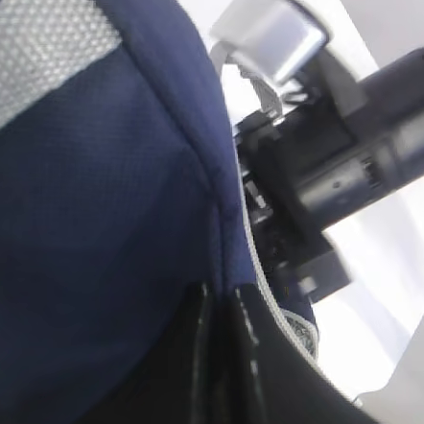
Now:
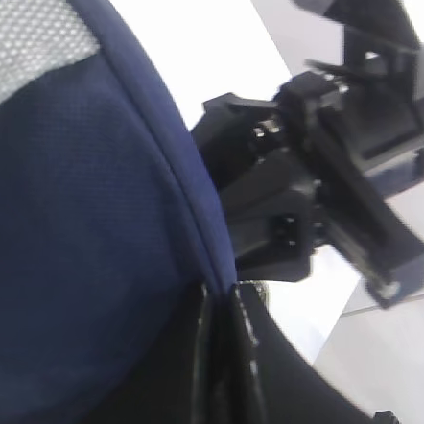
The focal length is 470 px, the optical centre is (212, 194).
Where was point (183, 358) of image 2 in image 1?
on the gripper
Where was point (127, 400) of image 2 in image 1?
on the gripper
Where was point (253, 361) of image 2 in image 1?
on the gripper
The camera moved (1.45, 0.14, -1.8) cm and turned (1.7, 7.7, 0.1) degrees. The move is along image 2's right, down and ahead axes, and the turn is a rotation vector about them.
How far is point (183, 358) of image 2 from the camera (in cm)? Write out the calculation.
Match in image 1: it moves with the camera, so can't triangulate
Depth ≈ 8.2 cm
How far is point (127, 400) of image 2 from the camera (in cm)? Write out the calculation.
Match in image 1: it moves with the camera, so can't triangulate
Depth ≈ 7.0 cm
